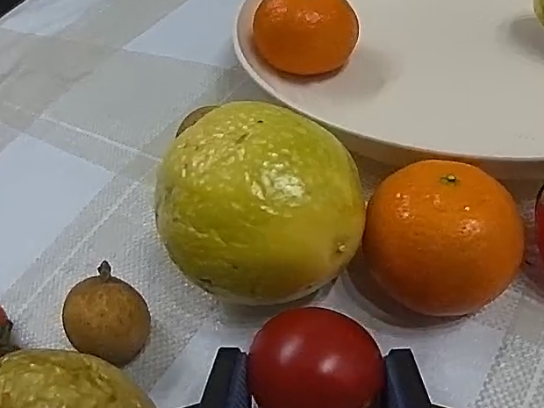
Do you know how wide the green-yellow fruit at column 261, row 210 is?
~55mm

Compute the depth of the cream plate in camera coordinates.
~230mm

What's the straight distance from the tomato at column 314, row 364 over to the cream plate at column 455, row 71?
~169mm

